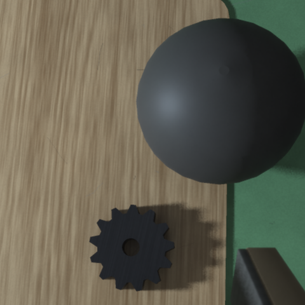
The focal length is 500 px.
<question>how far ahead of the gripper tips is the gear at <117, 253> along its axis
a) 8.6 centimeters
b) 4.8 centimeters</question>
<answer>a</answer>
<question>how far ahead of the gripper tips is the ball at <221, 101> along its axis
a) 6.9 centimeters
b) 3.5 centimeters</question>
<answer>a</answer>
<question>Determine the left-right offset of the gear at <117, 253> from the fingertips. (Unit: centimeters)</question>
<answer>1.2 centimeters to the right</answer>
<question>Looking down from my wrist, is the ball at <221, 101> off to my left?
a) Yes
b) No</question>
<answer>b</answer>
